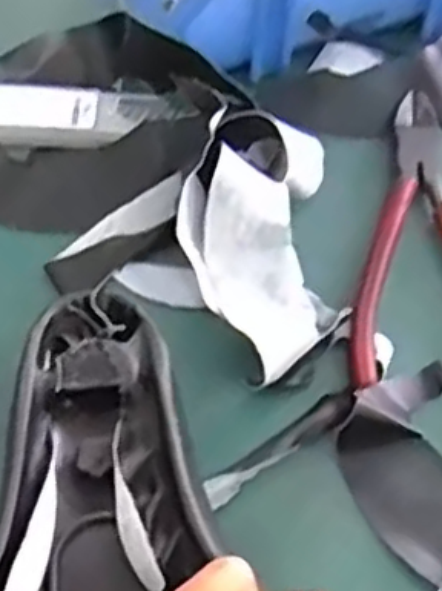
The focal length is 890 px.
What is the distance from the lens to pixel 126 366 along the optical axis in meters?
0.306

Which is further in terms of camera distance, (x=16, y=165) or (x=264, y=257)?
(x=16, y=165)

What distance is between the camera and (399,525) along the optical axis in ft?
1.056

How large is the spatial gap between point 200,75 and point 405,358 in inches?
5.87

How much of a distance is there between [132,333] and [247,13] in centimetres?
15.4

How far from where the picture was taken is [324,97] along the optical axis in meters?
0.398

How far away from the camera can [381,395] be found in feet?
1.099

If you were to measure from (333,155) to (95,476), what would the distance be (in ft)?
0.602

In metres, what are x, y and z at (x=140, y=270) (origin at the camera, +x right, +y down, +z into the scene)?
(-0.033, -0.010, 0.364)

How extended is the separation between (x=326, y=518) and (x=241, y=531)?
0.103 ft

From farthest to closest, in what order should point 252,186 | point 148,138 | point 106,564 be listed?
1. point 148,138
2. point 252,186
3. point 106,564

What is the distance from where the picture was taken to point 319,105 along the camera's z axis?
39.7 cm

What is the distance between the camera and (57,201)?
0.387m

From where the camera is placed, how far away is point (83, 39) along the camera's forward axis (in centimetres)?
41.4

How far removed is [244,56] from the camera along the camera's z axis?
40.3cm

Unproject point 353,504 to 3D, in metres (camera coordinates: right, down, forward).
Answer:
(0.049, 0.076, 0.325)

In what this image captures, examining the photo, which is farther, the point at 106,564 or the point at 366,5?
the point at 366,5

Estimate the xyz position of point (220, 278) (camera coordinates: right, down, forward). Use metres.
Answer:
(0.000, -0.006, 0.344)

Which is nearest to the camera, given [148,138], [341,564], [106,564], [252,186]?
[106,564]

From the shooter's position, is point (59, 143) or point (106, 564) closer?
point (106, 564)

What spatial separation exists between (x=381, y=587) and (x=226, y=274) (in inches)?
5.05

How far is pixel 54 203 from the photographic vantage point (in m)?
0.387

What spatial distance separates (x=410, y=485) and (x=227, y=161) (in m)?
0.142
